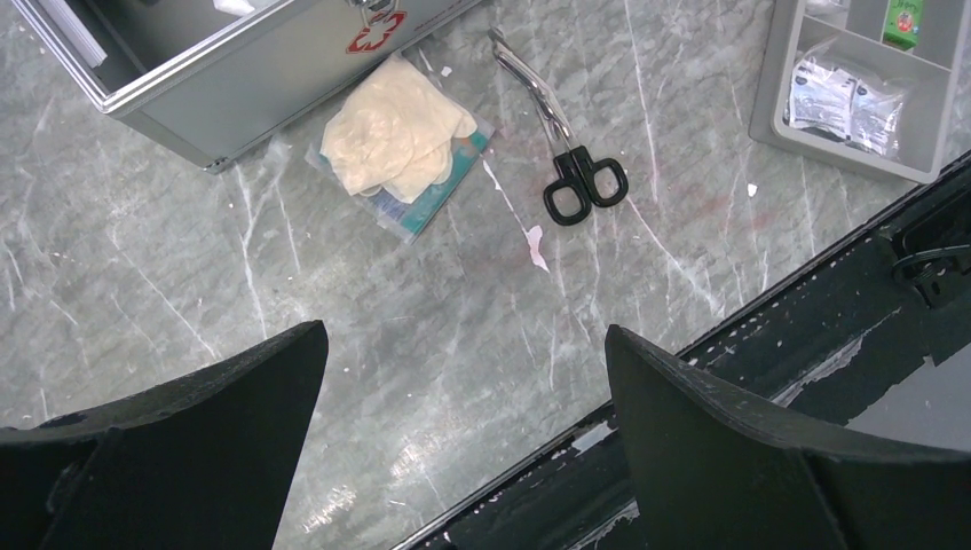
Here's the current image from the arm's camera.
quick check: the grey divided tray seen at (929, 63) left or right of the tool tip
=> right
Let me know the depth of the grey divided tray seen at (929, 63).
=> approx. 0.357 m
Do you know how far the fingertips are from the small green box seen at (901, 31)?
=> approx. 0.443 m
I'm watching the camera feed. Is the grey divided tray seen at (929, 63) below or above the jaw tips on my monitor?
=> above
